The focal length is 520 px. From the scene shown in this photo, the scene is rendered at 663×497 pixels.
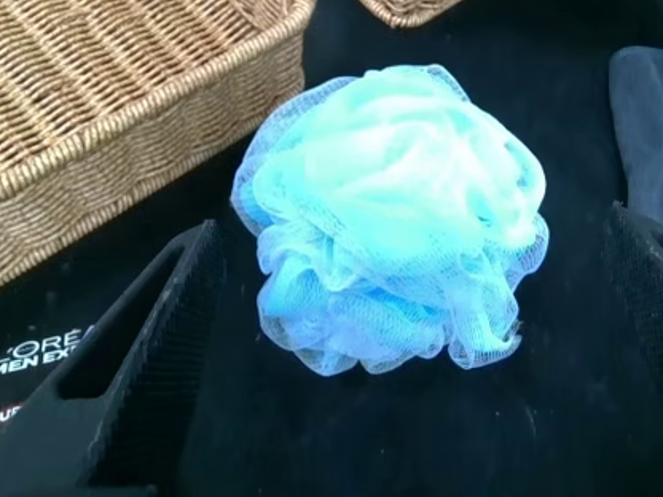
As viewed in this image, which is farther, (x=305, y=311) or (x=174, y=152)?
(x=174, y=152)

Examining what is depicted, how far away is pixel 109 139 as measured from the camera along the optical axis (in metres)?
0.233

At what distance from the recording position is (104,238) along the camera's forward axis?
0.925ft

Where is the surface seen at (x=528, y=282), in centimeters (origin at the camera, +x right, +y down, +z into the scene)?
(11.3, 2.0, 28.6)

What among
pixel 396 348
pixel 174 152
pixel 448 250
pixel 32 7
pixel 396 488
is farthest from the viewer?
pixel 32 7

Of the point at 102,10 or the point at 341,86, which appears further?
the point at 102,10

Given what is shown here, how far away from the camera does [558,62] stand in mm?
350

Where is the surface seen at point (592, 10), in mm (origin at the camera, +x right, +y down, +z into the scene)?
(197, -180, 372)

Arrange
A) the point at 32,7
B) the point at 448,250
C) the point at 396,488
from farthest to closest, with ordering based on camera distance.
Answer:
the point at 32,7
the point at 396,488
the point at 448,250

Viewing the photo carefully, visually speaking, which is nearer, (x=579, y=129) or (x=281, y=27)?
(x=281, y=27)

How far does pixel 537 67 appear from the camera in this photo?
1.137ft

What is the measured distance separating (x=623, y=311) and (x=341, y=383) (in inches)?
6.63

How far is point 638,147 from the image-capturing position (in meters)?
0.318

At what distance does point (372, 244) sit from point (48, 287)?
0.176 m

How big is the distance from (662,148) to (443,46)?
15.8 centimetres

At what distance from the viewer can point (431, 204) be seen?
19.0 centimetres

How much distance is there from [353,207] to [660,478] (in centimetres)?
21.6

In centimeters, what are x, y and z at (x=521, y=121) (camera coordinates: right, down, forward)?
(12.5, -8.3, 32.9)

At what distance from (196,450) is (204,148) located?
0.156 metres

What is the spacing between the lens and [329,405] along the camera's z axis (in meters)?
0.255

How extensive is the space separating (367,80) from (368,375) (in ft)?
0.469

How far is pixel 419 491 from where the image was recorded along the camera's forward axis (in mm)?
242

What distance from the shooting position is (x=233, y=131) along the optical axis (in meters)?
0.297
